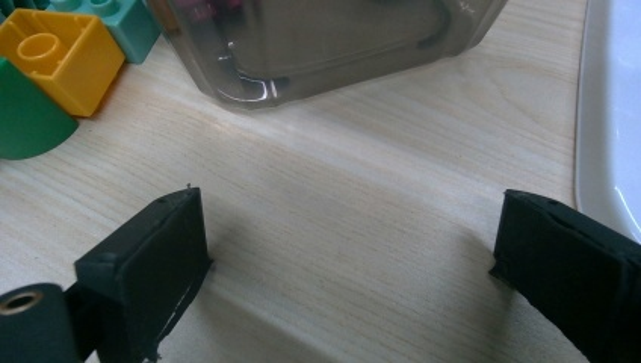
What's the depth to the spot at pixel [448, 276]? 10 cm
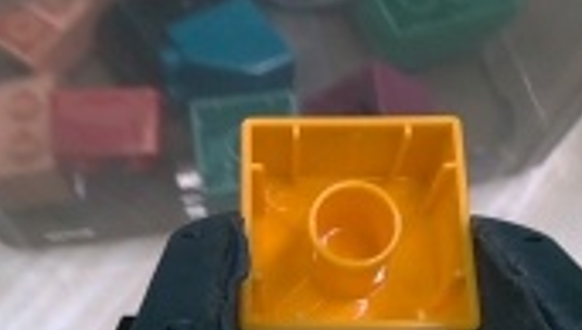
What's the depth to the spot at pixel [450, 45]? 17 cm
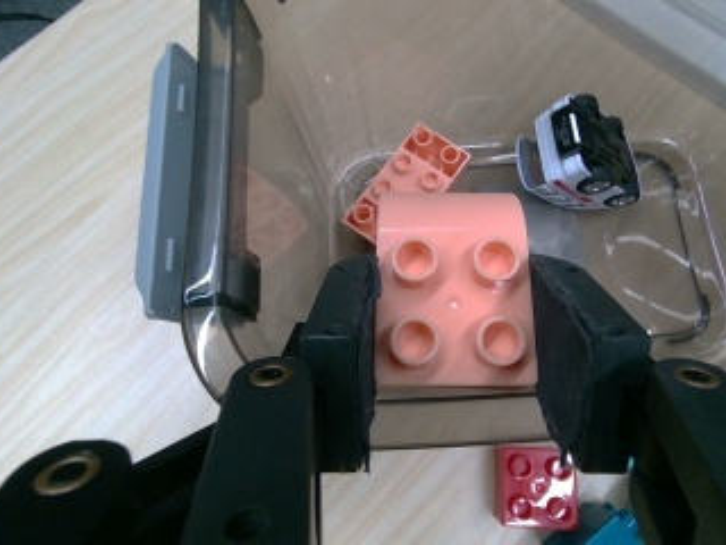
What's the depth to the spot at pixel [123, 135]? 29 cm
